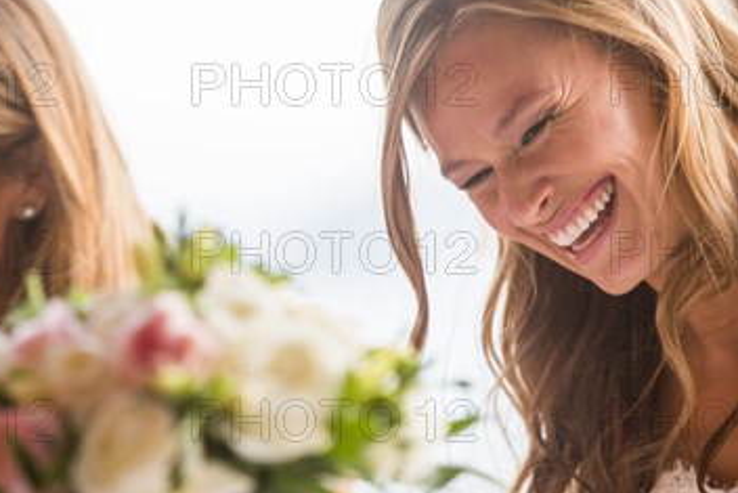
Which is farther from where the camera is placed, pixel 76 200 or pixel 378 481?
pixel 76 200

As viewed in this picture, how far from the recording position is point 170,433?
67 centimetres

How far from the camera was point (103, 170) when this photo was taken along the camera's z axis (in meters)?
1.37

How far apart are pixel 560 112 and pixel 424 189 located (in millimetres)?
494

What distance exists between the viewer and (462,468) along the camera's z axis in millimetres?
813

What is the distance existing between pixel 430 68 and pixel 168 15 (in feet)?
1.38

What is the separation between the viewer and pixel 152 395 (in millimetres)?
682

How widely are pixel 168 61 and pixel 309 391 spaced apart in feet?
3.22

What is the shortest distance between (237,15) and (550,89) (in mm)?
500

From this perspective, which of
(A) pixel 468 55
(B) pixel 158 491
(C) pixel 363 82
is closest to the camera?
(B) pixel 158 491

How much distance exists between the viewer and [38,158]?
1.36 metres

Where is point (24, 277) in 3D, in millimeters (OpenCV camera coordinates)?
(-310, 28, 1369)

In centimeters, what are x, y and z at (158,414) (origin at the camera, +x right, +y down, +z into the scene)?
(-9, 7, 67)

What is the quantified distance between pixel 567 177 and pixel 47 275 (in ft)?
1.53

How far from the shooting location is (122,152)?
142 cm

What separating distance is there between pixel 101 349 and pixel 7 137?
2.28ft

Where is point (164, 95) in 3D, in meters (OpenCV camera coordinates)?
(-0.22, -0.16, 1.62)

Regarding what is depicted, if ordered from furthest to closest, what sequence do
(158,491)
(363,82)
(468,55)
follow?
(363,82) > (468,55) > (158,491)

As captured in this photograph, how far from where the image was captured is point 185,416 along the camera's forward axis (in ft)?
2.23

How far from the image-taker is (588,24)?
129 centimetres

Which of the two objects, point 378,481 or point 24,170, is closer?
point 378,481

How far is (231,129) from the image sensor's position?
166 centimetres

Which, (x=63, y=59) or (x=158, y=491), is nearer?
(x=158, y=491)
